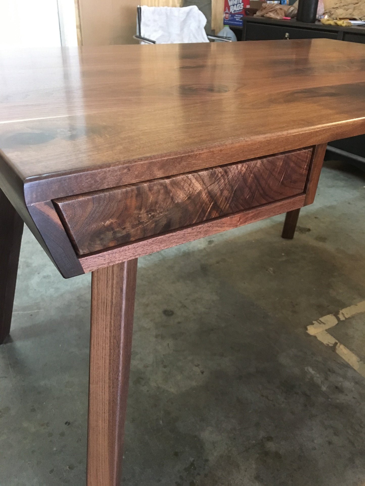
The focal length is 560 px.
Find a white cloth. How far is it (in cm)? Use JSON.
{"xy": [173, 24], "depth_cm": 338.5}
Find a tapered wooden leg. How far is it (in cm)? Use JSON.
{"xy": [290, 224], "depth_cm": 238.0}
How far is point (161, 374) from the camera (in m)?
1.859
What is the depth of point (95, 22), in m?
3.400
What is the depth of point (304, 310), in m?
2.072
